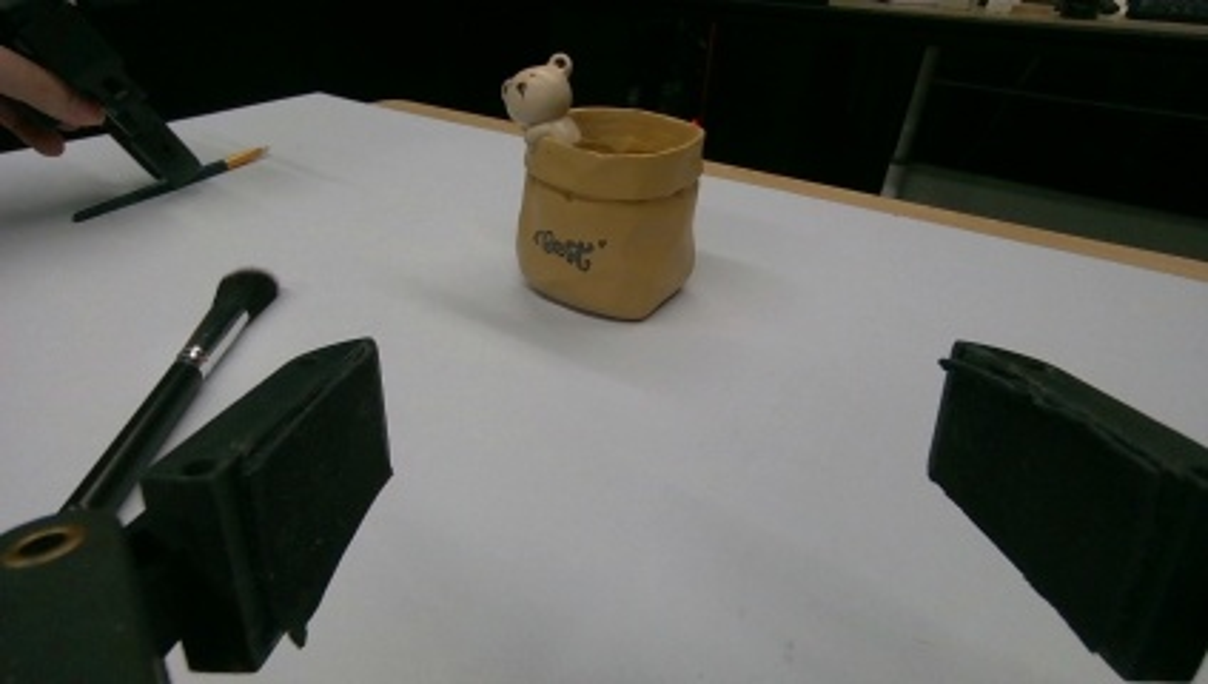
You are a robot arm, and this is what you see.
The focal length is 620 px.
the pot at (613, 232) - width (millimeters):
77
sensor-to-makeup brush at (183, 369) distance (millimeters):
231
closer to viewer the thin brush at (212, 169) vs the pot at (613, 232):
pot
